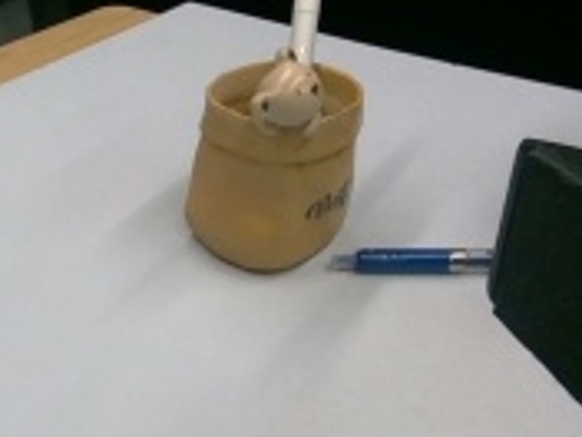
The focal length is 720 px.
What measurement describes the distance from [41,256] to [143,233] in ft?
0.180

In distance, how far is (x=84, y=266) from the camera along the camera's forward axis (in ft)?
1.112

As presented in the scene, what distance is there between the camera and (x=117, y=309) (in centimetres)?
31.7

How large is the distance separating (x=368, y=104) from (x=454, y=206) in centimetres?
13.2

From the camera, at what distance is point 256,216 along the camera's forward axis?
33.3 cm

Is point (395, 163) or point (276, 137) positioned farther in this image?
point (395, 163)

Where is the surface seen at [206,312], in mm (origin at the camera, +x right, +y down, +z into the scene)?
(-38, 42, 324)

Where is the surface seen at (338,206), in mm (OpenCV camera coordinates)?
(21, -6, 358)

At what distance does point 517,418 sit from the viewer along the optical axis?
0.297m

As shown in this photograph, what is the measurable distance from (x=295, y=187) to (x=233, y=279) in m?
0.055

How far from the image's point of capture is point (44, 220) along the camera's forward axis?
0.366 metres

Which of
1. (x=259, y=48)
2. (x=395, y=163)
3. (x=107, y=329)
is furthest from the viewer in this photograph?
(x=259, y=48)

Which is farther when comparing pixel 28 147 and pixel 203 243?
pixel 28 147

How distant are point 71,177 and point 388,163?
0.628 ft

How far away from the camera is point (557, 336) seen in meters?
0.098

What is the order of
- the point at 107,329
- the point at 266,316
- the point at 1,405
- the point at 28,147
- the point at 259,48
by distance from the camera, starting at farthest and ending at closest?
the point at 259,48, the point at 28,147, the point at 266,316, the point at 107,329, the point at 1,405

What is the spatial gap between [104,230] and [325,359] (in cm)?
13.4

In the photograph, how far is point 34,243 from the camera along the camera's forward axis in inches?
13.73

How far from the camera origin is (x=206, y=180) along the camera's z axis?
1.113ft

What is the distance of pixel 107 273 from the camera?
1.104ft

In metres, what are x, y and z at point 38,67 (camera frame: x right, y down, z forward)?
(-0.210, -0.126, 0.569)

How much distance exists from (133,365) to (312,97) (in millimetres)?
132

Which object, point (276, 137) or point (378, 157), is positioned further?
point (378, 157)
